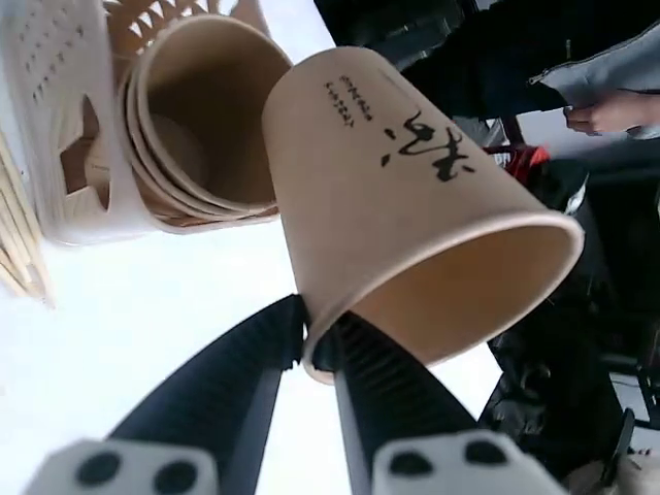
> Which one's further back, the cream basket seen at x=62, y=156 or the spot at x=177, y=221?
The cream basket seen at x=62, y=156
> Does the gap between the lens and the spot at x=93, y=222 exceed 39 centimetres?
No
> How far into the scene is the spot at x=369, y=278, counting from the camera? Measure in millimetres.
105 millimetres
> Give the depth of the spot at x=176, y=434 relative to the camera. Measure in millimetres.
83 millimetres
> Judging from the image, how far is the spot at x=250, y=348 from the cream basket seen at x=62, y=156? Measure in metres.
0.195 metres
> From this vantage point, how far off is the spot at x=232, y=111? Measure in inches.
9.2 inches
